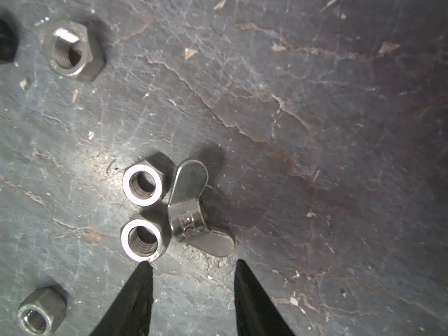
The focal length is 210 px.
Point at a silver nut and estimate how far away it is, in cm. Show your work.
Location: (41, 311)
Edge pixels: (26, 297), (57, 328)
Span in the image = √((57 - 26)² + (328 - 297)²) = 44 px
Real span ≈ 2.6 cm
Distance from the camera = focal length · real span / span in the image = 210 · 2.6 / 44 = 12.4 cm
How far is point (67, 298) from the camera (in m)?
0.14
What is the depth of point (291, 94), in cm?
10.1
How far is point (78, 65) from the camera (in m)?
0.10
